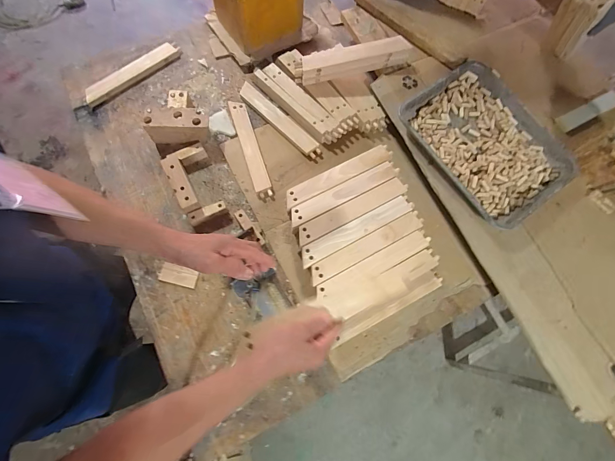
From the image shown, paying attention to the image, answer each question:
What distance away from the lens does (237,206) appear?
0.79 meters

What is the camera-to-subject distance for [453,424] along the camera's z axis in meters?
1.26

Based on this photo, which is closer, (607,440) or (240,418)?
(240,418)

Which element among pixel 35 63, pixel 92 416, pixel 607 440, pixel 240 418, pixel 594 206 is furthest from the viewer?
pixel 35 63

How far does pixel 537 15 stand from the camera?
0.91 metres

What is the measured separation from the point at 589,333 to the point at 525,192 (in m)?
0.34

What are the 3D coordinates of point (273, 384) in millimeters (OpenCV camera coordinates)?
(-76, 348, 690)

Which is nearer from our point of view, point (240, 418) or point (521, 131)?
point (240, 418)

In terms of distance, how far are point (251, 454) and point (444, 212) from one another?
1.09 meters

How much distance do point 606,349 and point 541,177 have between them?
40.4 cm

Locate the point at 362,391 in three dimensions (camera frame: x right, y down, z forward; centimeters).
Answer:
(23.5, 68.7, 130.3)

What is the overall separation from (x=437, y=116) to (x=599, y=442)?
1.51 meters

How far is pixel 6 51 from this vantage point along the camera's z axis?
1505mm

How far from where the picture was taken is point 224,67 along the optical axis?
0.89m

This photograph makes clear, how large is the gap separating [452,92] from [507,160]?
0.23m

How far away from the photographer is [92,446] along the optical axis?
1.213 ft

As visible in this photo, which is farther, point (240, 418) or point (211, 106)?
point (211, 106)

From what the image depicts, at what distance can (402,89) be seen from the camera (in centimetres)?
81.8

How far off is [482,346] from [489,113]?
96.4 cm

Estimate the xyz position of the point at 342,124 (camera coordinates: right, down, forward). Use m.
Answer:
(0.093, -0.284, 0.822)

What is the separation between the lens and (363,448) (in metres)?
1.24

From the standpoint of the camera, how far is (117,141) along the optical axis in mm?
808

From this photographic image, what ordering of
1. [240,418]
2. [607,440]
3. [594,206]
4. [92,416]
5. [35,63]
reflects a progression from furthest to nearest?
[35,63] → [607,440] → [594,206] → [240,418] → [92,416]
